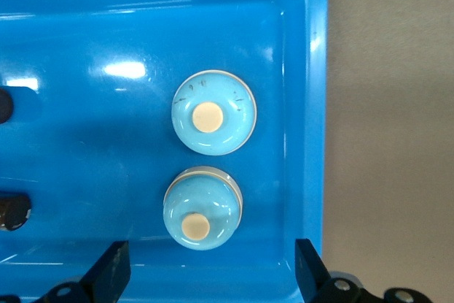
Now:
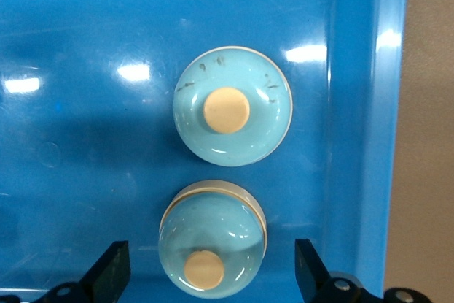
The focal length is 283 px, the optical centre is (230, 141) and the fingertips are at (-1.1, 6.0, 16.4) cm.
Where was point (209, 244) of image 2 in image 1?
[199, 209]
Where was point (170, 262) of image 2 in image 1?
[172, 223]
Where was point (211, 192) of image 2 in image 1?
[200, 174]
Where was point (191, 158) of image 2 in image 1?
[185, 149]
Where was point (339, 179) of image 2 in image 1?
[291, 162]
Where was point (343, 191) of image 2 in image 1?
[293, 171]
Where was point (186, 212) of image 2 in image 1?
[182, 189]
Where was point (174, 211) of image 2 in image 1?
[174, 188]
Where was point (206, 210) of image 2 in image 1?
[197, 187]
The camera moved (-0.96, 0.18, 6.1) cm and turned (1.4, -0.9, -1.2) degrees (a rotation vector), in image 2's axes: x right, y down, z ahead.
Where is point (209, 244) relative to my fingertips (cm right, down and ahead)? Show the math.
In image 1: (199, 209)
Lens distortion: small
With the camera's turn undone = (199, 209) rotated by (-1.4, 0.9, 1.2) degrees = (202, 216)
Shift in y = 216 - 244 = -28 px
Pixels from centre = 216 - 141 = 75 px
Depth = (focal length * move down - pixels from centre * move ahead) / shift = (283 * 0.18 - 75 * 6.1) / (-28) = (50.94 - 457.5) / (-28) = -406.56 / (-28) = 14.5 cm
Right of the camera = (x - centre x) * depth / focal length = (209 - 230) * 14.5 / 283 = -1.1 cm
Down from the camera = (y - centre y) * depth / focal length = (244 - 141) * 14.5 / 283 = 5.3 cm
From the fingertips = (right, down, depth) - fingertips = (-1.1, 5.3, 14.5) - (-1.1, 6.0, 16.4) = (0.0, -0.7, -1.9) cm
Between the fingers? yes
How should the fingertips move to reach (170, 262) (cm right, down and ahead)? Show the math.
In image 1: (172, 223)
Lens distortion: small
With the camera's turn undone = (172, 223) rotated by (-1.4, 0.9, 1.2) degrees = (174, 229)
Shift in y = 229 - 262 = -33 px
Pixels from centre = 229 - 141 = 88 px
Depth = (focal length * move down - pixels from centre * move ahead) / shift = (283 * 0.18 - 88 * 6.1) / (-33) = (50.94 - 536.8) / (-33) = -485.86 / (-33) = 14.7 cm
Right of the camera = (x - centre x) * depth / focal length = (170 - 230) * 14.7 / 283 = -3.1 cm
Down from the camera = (y - centre y) * depth / focal length = (262 - 141) * 14.7 / 283 = 6.3 cm
From the fingertips = (right, down, depth) - fingertips = (-3.1, 6.3, 14.7) - (-1.1, 6.0, 16.4) = (-2.0, 0.3, -1.7) cm
Between the fingers? maybe
